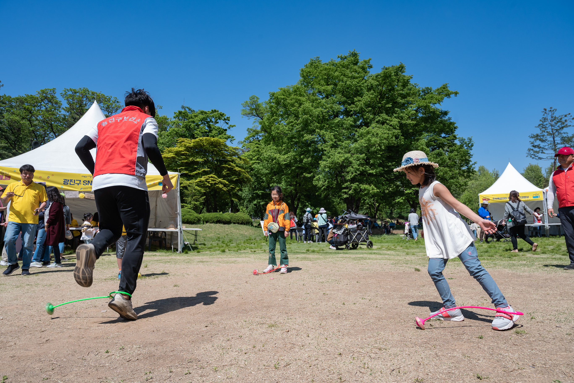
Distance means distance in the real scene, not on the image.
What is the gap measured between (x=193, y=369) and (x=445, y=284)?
98.3 inches

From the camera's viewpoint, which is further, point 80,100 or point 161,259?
point 80,100

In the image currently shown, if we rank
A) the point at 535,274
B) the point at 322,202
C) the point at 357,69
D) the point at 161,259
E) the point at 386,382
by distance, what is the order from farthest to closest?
the point at 322,202 > the point at 357,69 > the point at 161,259 > the point at 535,274 > the point at 386,382

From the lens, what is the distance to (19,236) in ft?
35.9

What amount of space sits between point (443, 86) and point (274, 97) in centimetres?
1506

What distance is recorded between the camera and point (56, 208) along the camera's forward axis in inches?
347

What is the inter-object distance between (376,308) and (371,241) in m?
11.5

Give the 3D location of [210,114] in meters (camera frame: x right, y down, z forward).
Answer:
(-9.42, -9.58, 46.41)

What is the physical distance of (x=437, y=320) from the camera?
3.62 meters

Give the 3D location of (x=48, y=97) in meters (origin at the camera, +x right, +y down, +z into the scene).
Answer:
(-28.62, -11.25, 44.97)

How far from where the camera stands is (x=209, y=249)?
47.4 ft

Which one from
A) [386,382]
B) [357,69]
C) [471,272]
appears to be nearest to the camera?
[386,382]

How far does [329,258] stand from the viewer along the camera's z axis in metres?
10.7

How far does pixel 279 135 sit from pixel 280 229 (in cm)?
2595

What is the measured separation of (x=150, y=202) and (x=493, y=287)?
15.8 meters

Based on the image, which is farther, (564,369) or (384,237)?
(384,237)

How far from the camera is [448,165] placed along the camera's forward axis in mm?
30141

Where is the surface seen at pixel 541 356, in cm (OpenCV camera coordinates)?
(178, 115, 262)

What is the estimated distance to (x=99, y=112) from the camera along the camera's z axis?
1602 centimetres

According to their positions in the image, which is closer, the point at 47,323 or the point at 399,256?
the point at 47,323

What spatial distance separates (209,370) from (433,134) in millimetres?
31511

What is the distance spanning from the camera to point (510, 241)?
18.0 meters

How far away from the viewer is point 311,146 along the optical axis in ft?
97.3
